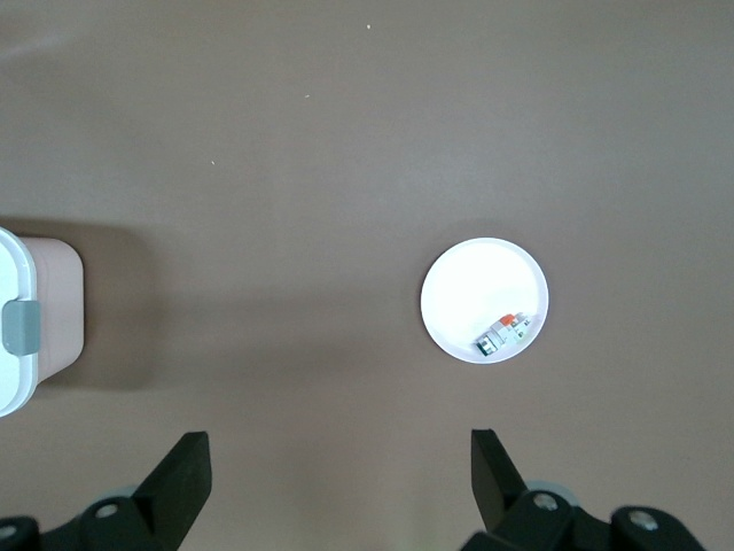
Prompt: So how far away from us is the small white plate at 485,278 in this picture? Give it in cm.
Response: Approximately 64.9 centimetres.

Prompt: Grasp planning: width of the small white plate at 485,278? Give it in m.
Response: Somewhere near 0.183 metres.

